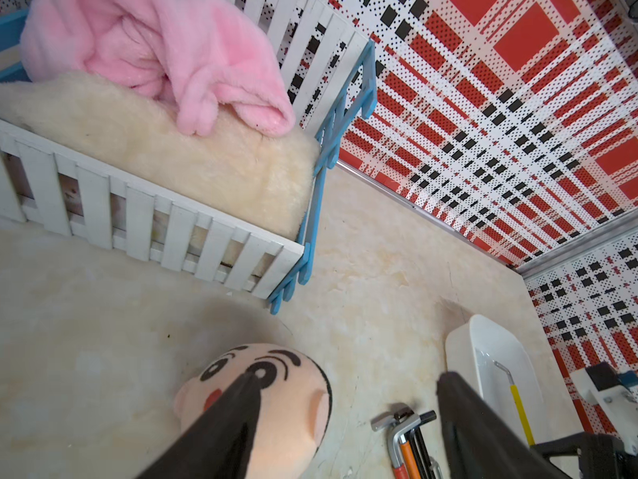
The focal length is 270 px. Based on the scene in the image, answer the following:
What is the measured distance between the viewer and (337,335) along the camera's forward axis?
34.9cm

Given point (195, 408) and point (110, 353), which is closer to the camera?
point (195, 408)

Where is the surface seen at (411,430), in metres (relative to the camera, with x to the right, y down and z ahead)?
(0.115, 0.221, 0.322)

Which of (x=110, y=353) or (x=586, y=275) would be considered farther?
(x=586, y=275)

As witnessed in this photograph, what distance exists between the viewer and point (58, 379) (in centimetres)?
21.7

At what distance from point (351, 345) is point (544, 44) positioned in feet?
1.729

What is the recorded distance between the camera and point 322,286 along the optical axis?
0.376 m

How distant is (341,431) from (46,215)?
0.331m

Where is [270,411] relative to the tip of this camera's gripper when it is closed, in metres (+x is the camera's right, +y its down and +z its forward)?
(-0.041, 0.055, 0.083)

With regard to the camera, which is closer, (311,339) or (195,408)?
(195,408)

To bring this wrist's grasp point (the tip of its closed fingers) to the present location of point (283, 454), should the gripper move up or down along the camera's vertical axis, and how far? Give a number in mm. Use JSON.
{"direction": "down", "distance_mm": 77}

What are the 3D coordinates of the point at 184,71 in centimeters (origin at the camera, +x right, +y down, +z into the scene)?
(-10.8, -12.8, 22.9)

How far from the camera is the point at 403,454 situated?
31.0cm

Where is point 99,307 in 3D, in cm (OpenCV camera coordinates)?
(-18.5, 5.4, 24.9)

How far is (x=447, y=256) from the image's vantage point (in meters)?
0.589

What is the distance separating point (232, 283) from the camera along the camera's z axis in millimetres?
296

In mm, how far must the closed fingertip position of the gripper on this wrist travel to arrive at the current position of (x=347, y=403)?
255

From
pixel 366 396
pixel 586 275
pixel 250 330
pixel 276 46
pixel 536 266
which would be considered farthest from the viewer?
pixel 536 266

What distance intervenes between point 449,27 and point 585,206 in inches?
22.24

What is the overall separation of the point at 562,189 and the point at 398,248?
0.449 m

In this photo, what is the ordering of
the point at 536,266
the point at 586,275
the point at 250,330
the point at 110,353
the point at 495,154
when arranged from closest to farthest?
the point at 110,353 → the point at 250,330 → the point at 495,154 → the point at 586,275 → the point at 536,266

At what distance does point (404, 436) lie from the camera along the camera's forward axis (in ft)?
1.043

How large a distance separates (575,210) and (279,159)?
30.13 inches

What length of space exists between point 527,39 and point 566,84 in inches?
4.76

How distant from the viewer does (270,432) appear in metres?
0.174

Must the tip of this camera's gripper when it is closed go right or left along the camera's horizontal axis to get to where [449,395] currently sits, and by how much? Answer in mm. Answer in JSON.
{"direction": "right", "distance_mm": 32}

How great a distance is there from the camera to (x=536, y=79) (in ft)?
1.397
